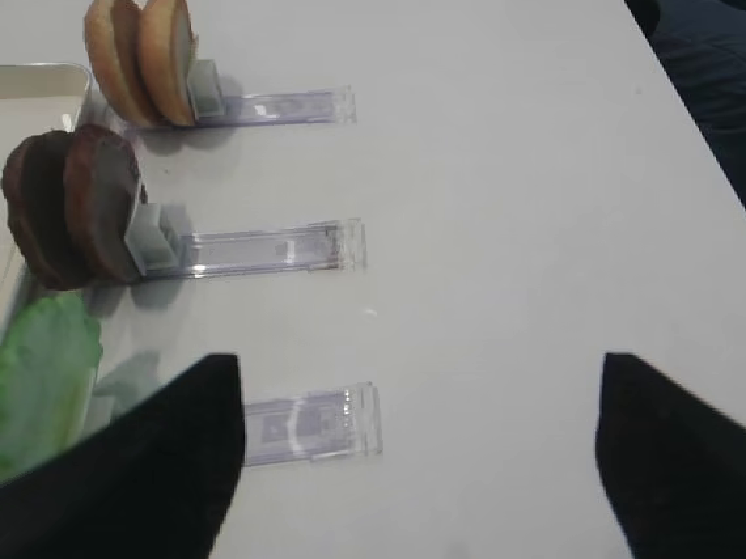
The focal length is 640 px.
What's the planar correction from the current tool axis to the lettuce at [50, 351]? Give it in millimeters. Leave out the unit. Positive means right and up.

[-158, -69]

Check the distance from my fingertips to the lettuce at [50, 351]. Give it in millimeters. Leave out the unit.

222

